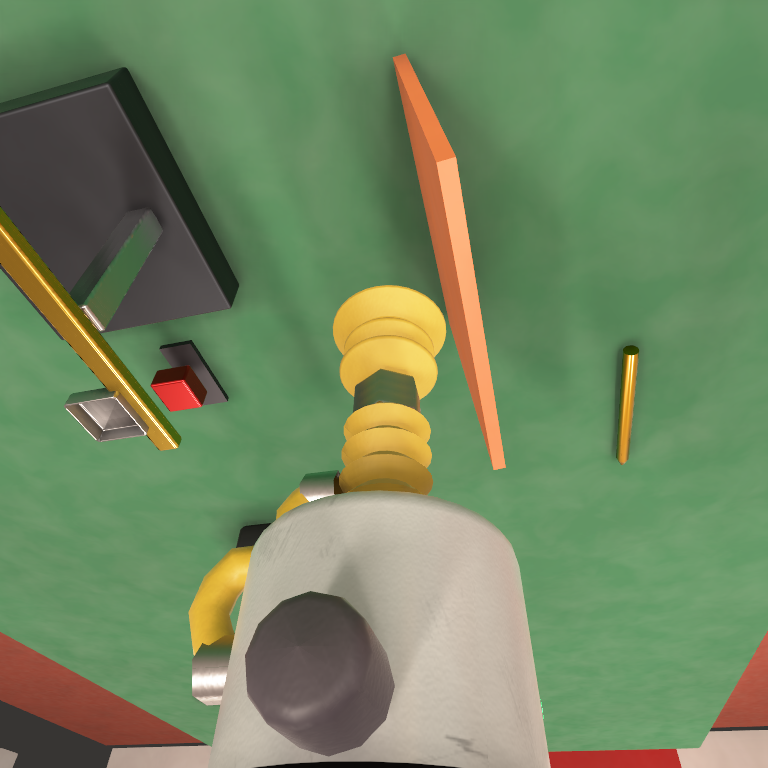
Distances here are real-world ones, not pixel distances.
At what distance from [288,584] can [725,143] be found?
12.66 inches

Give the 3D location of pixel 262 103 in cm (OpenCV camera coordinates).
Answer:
(-6.0, -13.9, 27.9)

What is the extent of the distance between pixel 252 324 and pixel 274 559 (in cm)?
32.4

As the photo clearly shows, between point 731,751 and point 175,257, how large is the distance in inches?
198.20

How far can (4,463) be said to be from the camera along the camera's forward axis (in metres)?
0.503

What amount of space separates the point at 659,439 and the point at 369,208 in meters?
0.302

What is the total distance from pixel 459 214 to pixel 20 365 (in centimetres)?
37.5

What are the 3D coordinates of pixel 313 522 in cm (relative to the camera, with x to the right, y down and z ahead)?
(-0.9, 1.7, 7.1)

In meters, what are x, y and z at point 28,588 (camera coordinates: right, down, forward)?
(-0.435, 0.250, 0.688)

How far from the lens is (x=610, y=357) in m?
0.391

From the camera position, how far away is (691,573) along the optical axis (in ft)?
2.000

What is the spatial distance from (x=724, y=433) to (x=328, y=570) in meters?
0.469

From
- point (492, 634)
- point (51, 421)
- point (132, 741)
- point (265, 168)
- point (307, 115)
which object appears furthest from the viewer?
point (132, 741)

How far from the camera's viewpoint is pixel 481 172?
30.0cm

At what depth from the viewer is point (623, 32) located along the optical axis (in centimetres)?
25.3

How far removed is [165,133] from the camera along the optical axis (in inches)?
11.44

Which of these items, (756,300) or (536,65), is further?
(756,300)

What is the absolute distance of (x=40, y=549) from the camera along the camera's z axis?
616 mm

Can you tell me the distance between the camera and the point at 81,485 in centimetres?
52.4

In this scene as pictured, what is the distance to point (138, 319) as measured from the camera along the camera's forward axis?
34.7 cm

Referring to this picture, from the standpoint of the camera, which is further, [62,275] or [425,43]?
[62,275]

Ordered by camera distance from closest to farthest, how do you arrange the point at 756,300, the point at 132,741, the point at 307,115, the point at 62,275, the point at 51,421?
the point at 307,115 < the point at 62,275 < the point at 756,300 < the point at 51,421 < the point at 132,741

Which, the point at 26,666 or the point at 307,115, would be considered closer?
the point at 307,115
